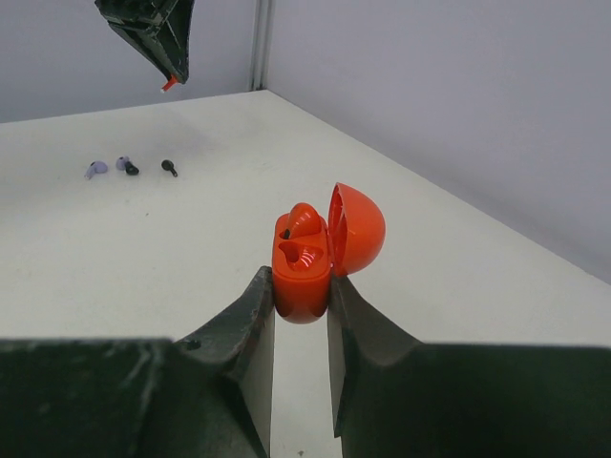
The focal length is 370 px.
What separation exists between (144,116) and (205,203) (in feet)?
0.873

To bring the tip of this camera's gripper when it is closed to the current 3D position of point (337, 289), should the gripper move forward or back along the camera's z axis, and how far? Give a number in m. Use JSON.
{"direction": "back", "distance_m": 0.030}

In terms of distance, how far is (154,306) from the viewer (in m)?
0.334

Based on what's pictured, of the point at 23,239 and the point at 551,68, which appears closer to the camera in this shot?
the point at 23,239

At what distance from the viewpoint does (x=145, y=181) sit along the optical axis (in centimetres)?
48.0

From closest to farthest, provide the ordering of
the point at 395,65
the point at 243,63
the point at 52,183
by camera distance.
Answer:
1. the point at 52,183
2. the point at 395,65
3. the point at 243,63

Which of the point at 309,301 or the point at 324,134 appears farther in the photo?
the point at 324,134

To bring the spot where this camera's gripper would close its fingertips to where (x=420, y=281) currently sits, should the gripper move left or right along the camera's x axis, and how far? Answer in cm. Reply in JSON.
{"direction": "right", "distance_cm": 13.3}

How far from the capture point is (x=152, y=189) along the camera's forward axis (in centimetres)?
47.0

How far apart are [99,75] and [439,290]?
66.1 cm

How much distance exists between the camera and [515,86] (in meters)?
0.524

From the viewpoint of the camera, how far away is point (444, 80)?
588mm

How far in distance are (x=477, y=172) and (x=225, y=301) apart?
462mm

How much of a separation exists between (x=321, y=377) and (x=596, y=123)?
1.558ft

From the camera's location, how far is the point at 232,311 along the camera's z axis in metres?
0.098

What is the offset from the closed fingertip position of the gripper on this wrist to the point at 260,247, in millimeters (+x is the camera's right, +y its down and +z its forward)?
(-52, 1, 273)

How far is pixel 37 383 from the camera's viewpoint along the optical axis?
31 mm

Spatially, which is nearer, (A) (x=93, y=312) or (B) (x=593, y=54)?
(A) (x=93, y=312)

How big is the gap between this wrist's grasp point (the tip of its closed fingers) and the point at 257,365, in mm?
66

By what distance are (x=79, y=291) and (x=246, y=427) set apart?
0.324m

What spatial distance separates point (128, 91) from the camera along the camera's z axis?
70.0cm

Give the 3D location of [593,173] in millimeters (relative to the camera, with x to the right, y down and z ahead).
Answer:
(385, -79, 494)

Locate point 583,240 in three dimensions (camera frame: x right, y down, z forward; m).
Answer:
(0.398, 0.013, 0.529)

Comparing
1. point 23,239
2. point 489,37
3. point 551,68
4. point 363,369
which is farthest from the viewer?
point 489,37

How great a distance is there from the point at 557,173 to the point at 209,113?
0.575 meters

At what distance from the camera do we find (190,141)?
0.585m

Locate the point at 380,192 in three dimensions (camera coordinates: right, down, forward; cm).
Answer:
(11.3, -6.1, 57.3)
